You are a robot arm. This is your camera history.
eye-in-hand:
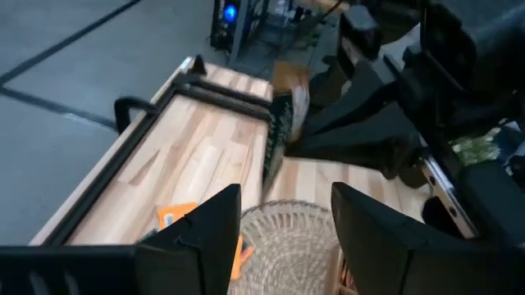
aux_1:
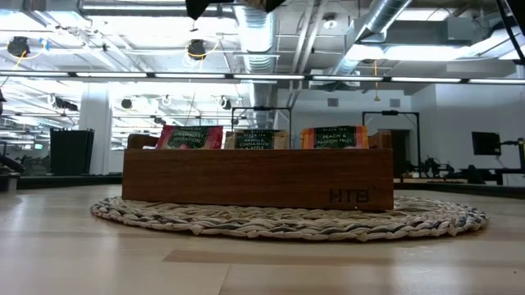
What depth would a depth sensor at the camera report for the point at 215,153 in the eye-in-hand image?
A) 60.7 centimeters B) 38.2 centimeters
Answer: A
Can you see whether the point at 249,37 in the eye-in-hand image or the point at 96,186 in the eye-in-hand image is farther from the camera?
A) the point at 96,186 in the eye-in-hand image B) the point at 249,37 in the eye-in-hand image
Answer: B
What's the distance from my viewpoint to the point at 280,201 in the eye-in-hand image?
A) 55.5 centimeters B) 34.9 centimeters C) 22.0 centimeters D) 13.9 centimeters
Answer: A
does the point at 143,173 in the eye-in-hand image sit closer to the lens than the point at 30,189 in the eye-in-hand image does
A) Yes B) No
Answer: A
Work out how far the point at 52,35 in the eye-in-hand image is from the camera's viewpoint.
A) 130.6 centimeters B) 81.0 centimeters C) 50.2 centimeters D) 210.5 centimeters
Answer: D
